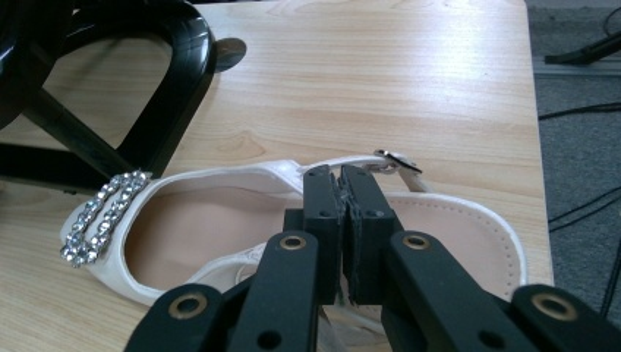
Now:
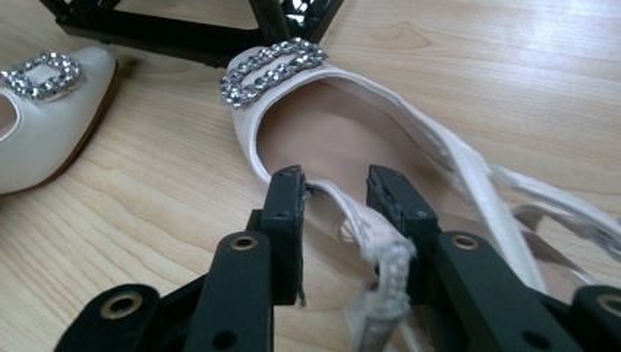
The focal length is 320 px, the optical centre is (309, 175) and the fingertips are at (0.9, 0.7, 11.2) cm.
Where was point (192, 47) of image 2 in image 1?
[46, 178]
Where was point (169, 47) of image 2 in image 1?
[23, 179]
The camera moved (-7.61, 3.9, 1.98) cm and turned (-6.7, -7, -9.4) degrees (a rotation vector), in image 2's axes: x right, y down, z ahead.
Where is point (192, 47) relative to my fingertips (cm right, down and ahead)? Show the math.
Match in image 1: (46, 178)
Lens distortion: small
With the camera's turn undone = (46, 178) rotated by (6.7, 7, 9.4) degrees = (109, 105)
Shift in x = 109 - 192 = -83 px
Pixels from centre = 109 - 309 = -200 px
Depth = (focal length * move right - pixels from centre * move ahead) / shift = (320 * (-7.61) - (-200) * 1.98) / (-83) = (-2435.2 - (-396)) / (-83) = -2039.2 / (-83) = 24.6 cm
Right of the camera = (x - centre x) * depth / focal length = (192 - 309) * 24.6 / 320 = -9.0 cm
Down from the camera = (y - centre y) * depth / focal length = (47 - 175) * 24.6 / 320 = -9.8 cm
From the fingertips = (right, down, depth) - fingertips = (-9.0, -9.8, 24.6) - (0.9, 0.7, 11.2) = (-9.9, -10.5, 13.4) cm
Between the fingers? no
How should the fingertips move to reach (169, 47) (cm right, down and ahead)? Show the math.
Match in image 1: (23, 179)
Lens distortion: small
With the camera's turn undone = (23, 179) rotated by (6.7, 7, 9.4) degrees = (89, 103)
Shift in x = 89 - 169 = -80 px
Pixels from centre = 89 - 309 = -220 px
Depth = (focal length * move right - pixels from centre * move ahead) / shift = (320 * (-7.61) - (-220) * 1.98) / (-80) = (-2435.2 - (-435.6)) / (-80) = -1999.6 / (-80) = 25.0 cm
Right of the camera ~ -11.1 cm
Down from the camera ~ -10.1 cm
From the fingertips = (right, down, depth) - fingertips = (-11.1, -10.1, 25.0) - (0.9, 0.7, 11.2) = (-12.0, -10.8, 13.8) cm
Between the fingers? no
